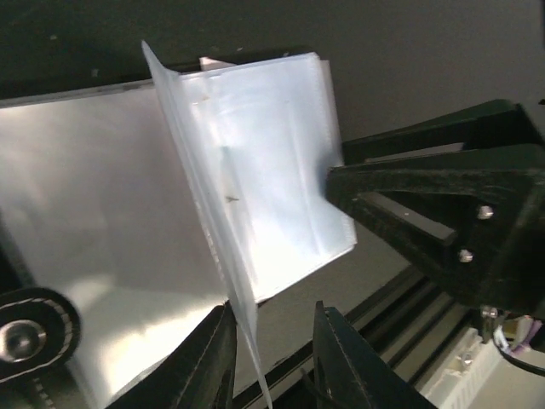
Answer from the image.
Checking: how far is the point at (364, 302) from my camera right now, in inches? 8 in
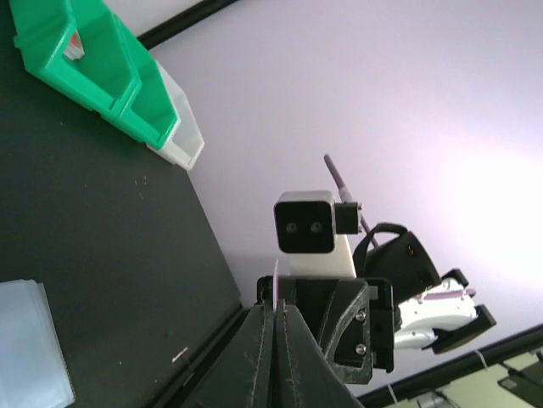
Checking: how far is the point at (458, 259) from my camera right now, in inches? 28 in
